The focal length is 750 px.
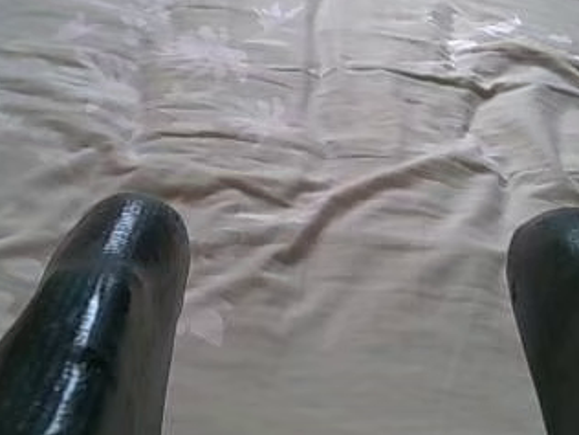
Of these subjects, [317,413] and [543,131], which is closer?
[317,413]

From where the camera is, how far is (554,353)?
0.09 metres

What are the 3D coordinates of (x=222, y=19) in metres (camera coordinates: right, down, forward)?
(-0.065, -0.190, 0.699)

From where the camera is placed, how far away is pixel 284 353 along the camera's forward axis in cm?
40.6

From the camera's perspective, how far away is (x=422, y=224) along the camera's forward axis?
20.06 inches

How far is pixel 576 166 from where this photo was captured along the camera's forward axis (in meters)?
0.60

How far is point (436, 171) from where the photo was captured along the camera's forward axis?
562 mm

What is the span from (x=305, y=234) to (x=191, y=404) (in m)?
0.15

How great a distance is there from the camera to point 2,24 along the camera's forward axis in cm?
62.4

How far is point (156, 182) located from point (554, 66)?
17.43 inches

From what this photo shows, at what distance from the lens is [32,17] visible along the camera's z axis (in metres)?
0.64

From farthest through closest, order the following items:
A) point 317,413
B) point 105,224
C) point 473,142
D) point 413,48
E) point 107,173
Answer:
point 413,48 > point 473,142 > point 107,173 > point 317,413 > point 105,224

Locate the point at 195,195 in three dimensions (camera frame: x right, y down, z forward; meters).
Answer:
(-0.065, -0.015, 0.496)

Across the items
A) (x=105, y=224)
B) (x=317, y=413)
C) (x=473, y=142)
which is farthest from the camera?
(x=473, y=142)

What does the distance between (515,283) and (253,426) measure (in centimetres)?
28.5

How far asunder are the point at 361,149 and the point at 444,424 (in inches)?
9.67

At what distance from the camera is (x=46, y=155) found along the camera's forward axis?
0.50 metres

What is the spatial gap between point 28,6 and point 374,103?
1.055 ft

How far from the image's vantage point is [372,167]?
0.55 m

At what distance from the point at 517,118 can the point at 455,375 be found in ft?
1.01

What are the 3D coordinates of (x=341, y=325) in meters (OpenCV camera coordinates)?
(0.029, 0.063, 0.428)

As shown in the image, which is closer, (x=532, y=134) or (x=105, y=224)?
(x=105, y=224)

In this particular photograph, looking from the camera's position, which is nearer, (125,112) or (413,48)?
(125,112)
